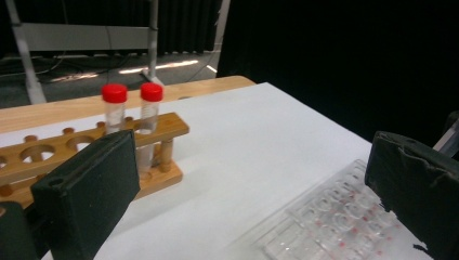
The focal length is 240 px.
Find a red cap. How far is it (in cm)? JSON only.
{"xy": [151, 89], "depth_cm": 21.8}
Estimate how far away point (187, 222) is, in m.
0.262
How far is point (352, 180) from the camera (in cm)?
27.5
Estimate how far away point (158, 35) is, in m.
2.181
